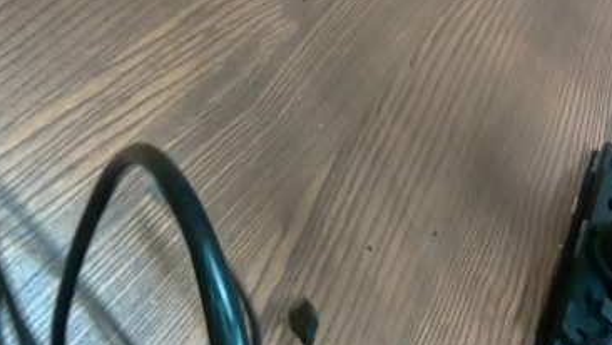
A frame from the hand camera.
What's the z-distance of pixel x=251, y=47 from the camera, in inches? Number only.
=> 17.3
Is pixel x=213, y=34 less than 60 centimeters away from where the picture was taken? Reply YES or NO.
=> YES
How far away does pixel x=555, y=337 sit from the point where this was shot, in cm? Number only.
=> 39.8
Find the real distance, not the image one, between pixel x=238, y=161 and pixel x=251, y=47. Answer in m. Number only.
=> 0.111
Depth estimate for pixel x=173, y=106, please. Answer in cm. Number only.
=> 37.7
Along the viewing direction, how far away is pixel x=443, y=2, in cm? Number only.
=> 59.7
